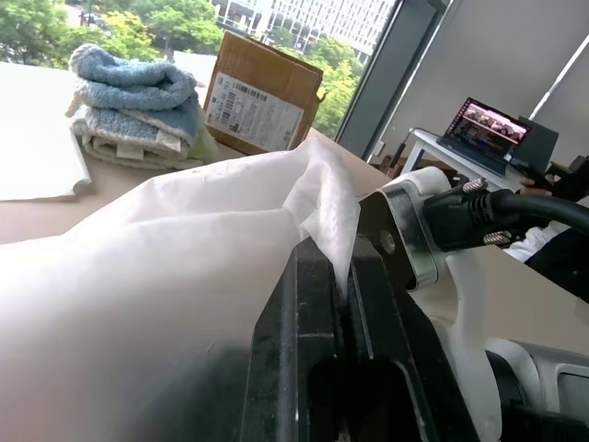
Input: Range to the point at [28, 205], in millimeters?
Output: 265 millimeters
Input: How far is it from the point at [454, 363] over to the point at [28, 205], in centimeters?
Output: 29.4 centimeters
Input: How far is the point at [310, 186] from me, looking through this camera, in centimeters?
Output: 11.2 centimeters
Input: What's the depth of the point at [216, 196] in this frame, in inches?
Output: 4.7 inches
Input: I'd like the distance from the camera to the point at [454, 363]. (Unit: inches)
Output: 4.3 inches
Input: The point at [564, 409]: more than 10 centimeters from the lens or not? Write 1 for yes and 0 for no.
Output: 1
